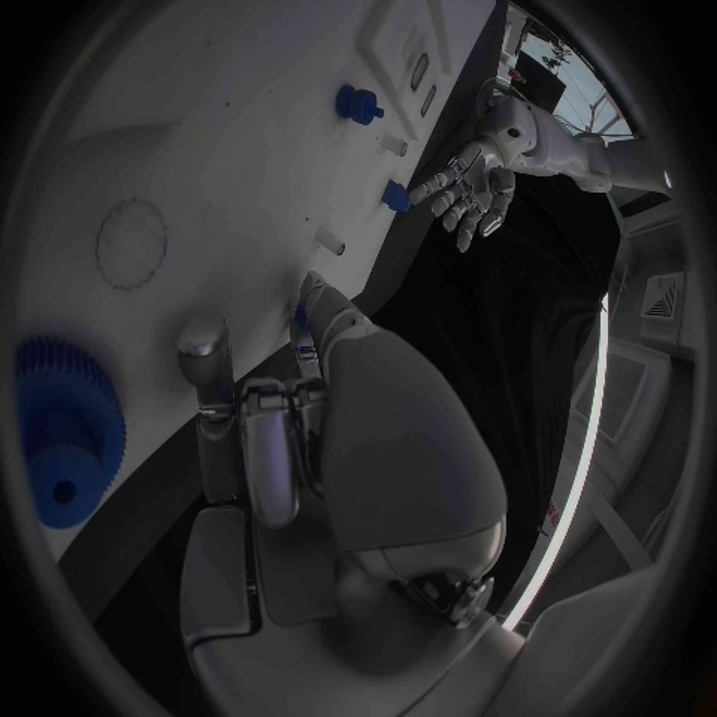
I want the one farther from the camera, point x=300, y=236 or point x=259, y=208.
Point x=300, y=236
I want the one farther from the camera, point x=253, y=206 or point x=245, y=296.
Point x=245, y=296
I want the one farther from the camera, point x=377, y=154 or point x=284, y=194.
Point x=377, y=154
How far away from the viewer does point x=191, y=417 sit? In mm, please.
96 mm
how far point x=253, y=206 from point x=259, y=208
In mm, please.
3 mm
